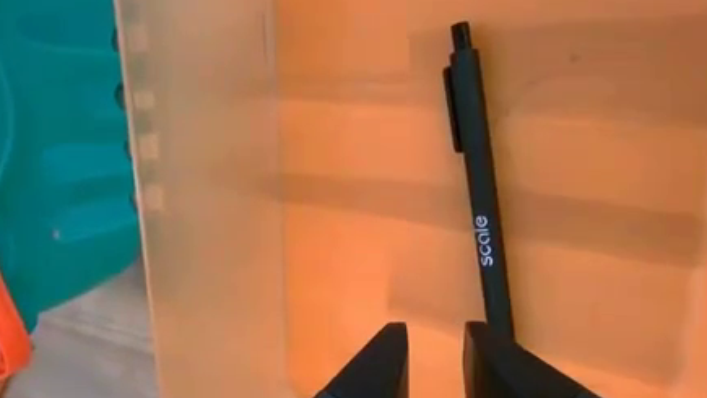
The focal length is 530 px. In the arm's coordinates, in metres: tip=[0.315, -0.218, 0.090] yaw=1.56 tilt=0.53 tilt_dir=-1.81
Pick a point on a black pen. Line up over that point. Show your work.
Black pen: at (465, 90)
Where the gripper would land: (553, 250)
Gap right in the picture ~ -0.030 m
Gap up in the picture ~ 0.056 m
Picture right, in the arm's axes = (cos(yaw), sin(yaw)) = (cos(1.56), sin(1.56)) = (0.011, 1.000)
Picture up, in the arm's axes = (-sin(yaw), cos(yaw)) = (-1.000, 0.011)
Move = gap right * picture right + gap up * picture up = -0.030 * (0.011, 1.000) + 0.056 * (-1.000, 0.011) = (-0.056, -0.029) m
New position = tip + move = (0.315, -0.218) + (-0.056, -0.029) = (0.259, -0.247) m
Length of the move = sqrt((-0.056)**2 + (-0.029)**2) = 0.063 m
Lined up before the move (within 0.02 m)? 0.063 >= 0.02, so no
